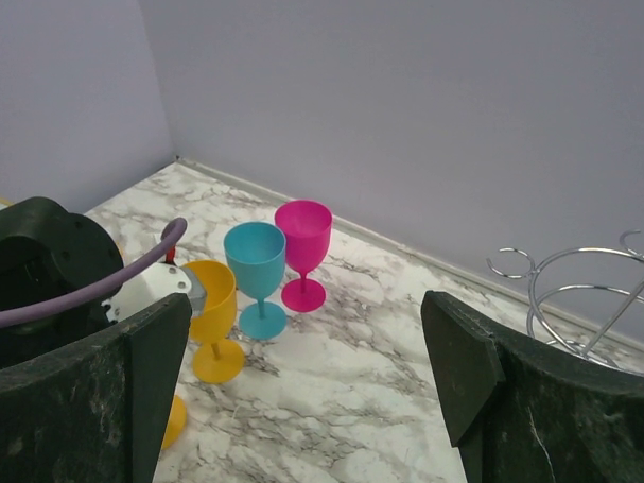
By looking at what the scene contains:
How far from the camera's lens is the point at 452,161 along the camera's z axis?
0.669 metres

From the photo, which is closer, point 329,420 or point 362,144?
point 329,420

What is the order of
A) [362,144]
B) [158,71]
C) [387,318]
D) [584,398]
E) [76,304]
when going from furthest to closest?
[158,71] > [362,144] > [387,318] > [76,304] > [584,398]

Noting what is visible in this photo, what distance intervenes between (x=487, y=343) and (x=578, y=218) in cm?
62.1

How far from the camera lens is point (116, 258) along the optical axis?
0.274 meters

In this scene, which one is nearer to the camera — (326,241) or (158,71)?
(326,241)

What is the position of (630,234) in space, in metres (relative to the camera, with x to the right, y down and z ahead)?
(0.437, -0.011, 0.582)

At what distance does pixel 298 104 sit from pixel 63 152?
46.8 centimetres

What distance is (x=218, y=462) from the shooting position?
495mm

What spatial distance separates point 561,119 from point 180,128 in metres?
0.793

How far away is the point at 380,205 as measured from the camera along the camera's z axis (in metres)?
0.797

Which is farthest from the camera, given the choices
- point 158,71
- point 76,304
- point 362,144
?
point 158,71

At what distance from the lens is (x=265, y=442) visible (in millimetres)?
516

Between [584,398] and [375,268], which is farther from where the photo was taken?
[375,268]

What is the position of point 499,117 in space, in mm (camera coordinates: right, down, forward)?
(252, -177, 593)

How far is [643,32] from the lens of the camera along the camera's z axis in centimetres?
46.1

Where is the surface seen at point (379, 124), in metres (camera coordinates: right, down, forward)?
(0.096, -0.196, 0.703)

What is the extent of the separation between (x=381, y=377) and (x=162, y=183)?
2.119ft

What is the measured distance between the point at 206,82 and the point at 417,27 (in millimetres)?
464

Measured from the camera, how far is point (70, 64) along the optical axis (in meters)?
0.763

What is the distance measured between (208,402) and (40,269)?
1.250 ft

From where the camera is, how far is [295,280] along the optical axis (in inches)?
28.35

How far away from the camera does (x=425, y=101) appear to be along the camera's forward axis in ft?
2.092
